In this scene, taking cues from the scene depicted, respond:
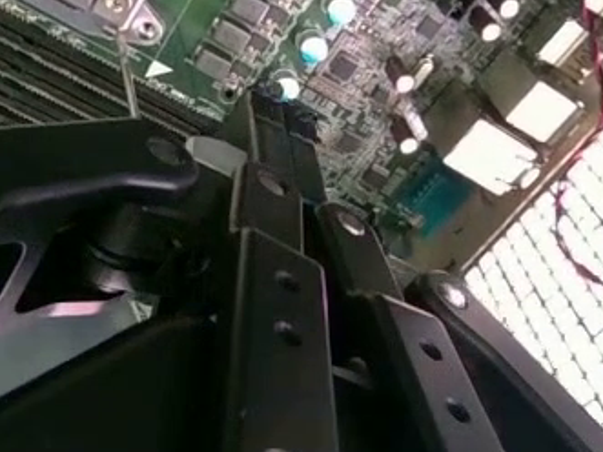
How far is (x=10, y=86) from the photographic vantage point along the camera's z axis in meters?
0.215

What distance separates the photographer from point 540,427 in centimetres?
10.2

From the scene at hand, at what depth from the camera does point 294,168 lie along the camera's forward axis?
0.135 metres

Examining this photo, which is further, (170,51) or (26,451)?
(170,51)

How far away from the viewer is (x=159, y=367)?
0.079m

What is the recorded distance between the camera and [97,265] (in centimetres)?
10.5

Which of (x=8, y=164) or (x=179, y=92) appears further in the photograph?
(x=179, y=92)

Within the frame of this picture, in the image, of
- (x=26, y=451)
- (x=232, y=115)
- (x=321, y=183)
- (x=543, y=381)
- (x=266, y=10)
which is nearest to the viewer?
(x=26, y=451)

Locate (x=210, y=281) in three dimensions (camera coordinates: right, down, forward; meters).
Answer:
(-0.013, 0.008, 0.099)

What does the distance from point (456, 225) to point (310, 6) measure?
85 millimetres

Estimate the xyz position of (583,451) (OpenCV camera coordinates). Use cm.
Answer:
(3.5, 2.8, 9.8)

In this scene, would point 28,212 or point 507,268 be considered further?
point 507,268

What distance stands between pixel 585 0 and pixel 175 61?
0.389 ft

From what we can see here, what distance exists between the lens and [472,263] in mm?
229

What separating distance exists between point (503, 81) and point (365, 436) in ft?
0.521

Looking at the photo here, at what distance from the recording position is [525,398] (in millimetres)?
105

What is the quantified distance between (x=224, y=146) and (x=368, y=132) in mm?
114

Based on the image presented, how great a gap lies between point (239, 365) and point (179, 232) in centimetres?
3.8

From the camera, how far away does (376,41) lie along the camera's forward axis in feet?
0.730

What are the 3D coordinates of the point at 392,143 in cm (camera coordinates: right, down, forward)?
(3.0, -2.8, 24.4)

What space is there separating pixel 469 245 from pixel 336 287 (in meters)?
0.133

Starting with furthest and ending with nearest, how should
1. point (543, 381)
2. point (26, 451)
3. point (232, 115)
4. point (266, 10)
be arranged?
point (266, 10)
point (232, 115)
point (543, 381)
point (26, 451)

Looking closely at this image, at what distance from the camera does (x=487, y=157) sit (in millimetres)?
216
